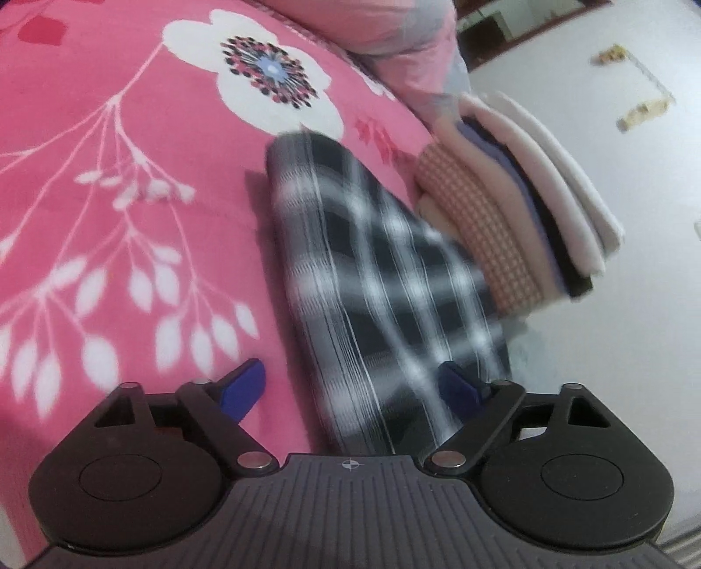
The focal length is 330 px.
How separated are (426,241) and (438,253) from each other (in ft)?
0.05

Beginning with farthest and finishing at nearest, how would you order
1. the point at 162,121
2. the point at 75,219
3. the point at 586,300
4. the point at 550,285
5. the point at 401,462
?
1. the point at 586,300
2. the point at 550,285
3. the point at 162,121
4. the point at 75,219
5. the point at 401,462

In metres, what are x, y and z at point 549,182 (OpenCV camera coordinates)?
(0.231, -0.125, 0.322)

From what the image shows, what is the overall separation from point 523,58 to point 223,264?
2079mm

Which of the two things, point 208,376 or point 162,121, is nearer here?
point 208,376

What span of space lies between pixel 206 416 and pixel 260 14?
50.0cm

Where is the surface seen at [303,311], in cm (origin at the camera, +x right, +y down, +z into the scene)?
(-2.4, 1.1, 16.0)

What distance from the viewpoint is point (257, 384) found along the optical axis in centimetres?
12.6

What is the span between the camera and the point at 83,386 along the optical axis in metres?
0.09

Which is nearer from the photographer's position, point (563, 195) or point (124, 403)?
point (124, 403)

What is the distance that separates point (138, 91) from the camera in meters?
0.15

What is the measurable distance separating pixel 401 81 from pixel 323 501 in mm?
797

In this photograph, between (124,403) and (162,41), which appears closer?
(124,403)

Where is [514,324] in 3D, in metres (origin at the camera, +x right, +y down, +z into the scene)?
(0.208, 0.046, 0.388)

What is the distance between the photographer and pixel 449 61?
64.5 centimetres

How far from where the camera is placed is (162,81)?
0.573 feet

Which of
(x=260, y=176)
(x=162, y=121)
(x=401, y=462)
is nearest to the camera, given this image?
(x=401, y=462)

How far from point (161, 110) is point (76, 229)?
0.11 meters

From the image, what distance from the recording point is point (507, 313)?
39.2 centimetres

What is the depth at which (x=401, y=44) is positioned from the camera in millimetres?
527

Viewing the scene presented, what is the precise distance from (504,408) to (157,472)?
86mm

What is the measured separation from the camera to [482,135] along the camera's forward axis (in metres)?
0.39

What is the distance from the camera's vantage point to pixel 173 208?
0.15 metres
